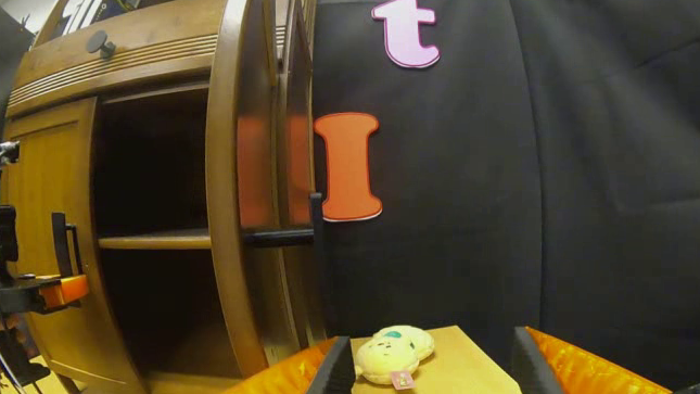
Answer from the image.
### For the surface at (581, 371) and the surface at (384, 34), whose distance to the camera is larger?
The surface at (384, 34).

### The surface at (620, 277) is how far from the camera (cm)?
62.0 centimetres.

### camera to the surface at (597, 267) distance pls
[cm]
69.5 centimetres.

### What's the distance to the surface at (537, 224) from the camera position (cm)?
90.1 centimetres.

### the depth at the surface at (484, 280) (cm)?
94.8 centimetres.

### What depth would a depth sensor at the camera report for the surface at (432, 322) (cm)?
96.4 centimetres.

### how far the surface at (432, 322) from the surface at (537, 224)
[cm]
46.3 centimetres.

